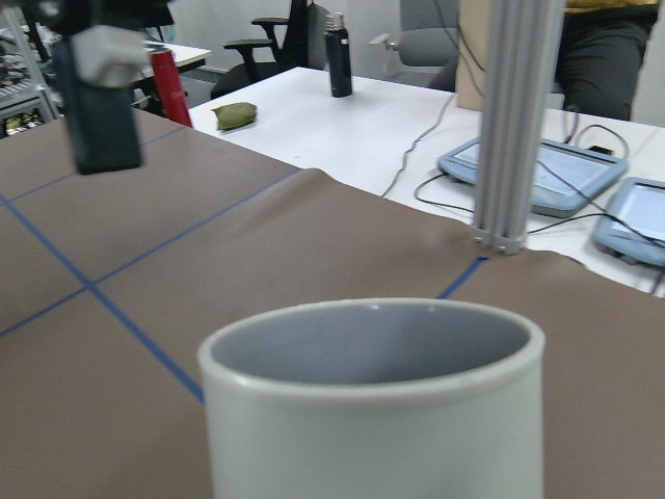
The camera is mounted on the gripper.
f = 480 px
How far is the cup at pixel column 374, row 426 from the point at column 644, row 206?
Answer:
83.9 cm
The point at column 551, row 143 is it farther from camera than the point at column 644, row 206? Answer yes or no.
Answer:
Yes
The point at column 70, row 287 closer than the cup at pixel column 374, row 426? Answer yes or no.
Answer:
No
So how far away from us is the point at column 353, row 154 in this picture?
Answer:
114.1 cm
Which is closer: the point at column 439, row 286, the point at column 141, row 395?
Answer:
The point at column 141, row 395
